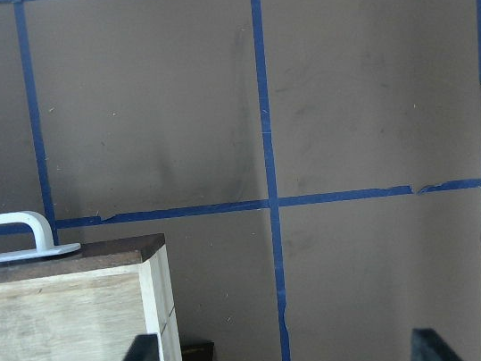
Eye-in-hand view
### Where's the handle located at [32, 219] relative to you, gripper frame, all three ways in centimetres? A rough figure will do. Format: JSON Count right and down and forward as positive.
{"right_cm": -17, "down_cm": -2, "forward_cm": 14}

